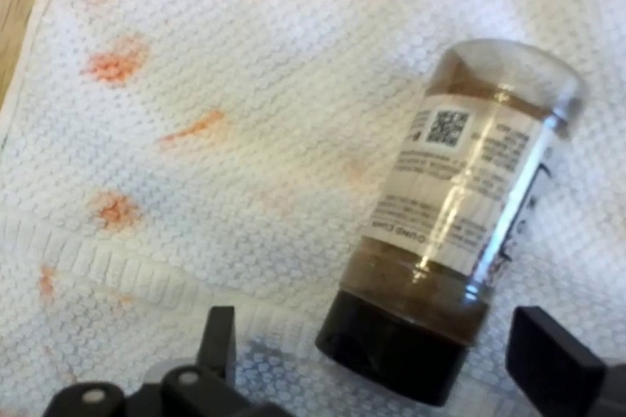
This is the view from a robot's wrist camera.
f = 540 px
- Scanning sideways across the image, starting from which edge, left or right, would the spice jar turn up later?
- left
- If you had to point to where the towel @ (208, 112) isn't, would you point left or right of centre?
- right
